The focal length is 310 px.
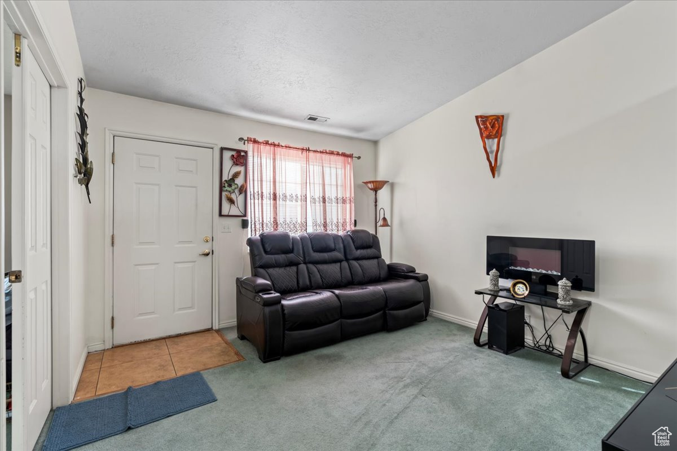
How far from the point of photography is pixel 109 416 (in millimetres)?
1964

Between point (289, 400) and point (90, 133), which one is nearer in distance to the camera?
point (289, 400)

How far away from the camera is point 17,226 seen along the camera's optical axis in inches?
58.6

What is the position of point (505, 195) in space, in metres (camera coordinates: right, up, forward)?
(1.73, 0.31, 3.26)

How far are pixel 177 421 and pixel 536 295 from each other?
9.77 ft

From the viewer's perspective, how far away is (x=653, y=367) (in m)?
2.32

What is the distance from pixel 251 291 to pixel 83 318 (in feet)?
4.86

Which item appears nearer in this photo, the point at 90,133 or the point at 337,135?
the point at 90,133

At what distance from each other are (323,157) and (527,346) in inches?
128

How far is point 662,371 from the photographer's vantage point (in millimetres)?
2279

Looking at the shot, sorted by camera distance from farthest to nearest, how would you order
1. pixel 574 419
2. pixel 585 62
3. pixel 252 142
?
pixel 252 142 → pixel 585 62 → pixel 574 419

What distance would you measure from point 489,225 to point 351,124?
2.16m

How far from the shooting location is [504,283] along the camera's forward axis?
328cm

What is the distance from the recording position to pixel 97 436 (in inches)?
69.9

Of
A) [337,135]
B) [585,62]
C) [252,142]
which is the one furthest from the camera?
[337,135]

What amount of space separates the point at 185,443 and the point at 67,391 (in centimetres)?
101

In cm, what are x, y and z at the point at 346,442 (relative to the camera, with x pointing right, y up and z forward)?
(4, -119, 172)

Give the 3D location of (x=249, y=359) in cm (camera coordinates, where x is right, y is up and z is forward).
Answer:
(-79, -119, 279)

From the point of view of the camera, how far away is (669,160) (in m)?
2.25

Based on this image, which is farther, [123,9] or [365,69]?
[365,69]

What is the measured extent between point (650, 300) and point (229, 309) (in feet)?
12.8

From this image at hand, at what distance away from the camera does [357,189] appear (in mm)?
4793

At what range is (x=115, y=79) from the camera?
9.45 feet
